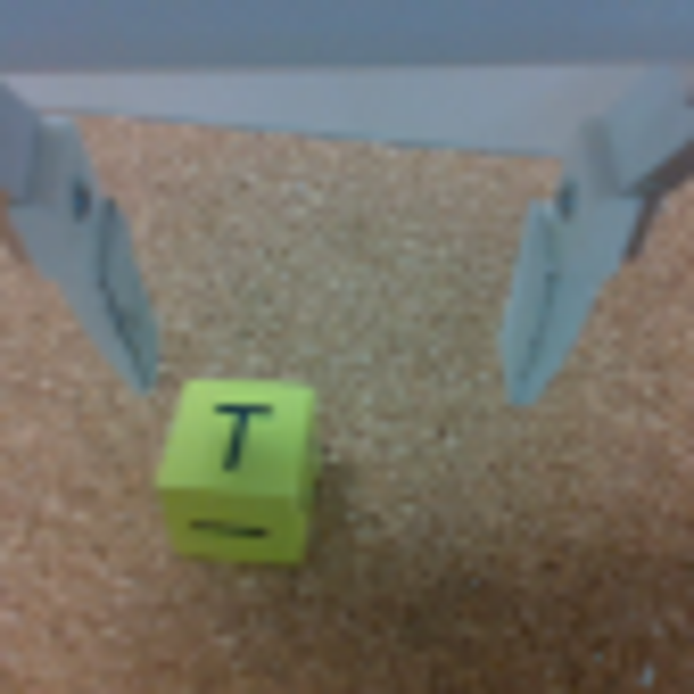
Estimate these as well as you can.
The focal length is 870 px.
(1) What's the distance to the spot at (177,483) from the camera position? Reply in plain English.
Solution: The spot at (177,483) is at a depth of 21.0 cm.
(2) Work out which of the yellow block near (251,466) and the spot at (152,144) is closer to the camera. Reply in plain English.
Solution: Looking at the yellow block near (251,466) and the spot at (152,144), the camera sits closer to the yellow block near (251,466).
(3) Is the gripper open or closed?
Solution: The gripper is open.
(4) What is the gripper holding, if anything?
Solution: The gripper isn't holding anything.
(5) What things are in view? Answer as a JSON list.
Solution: ["yellow-green block with black markings", "grey gripper jaws", "speckled brown surface"]
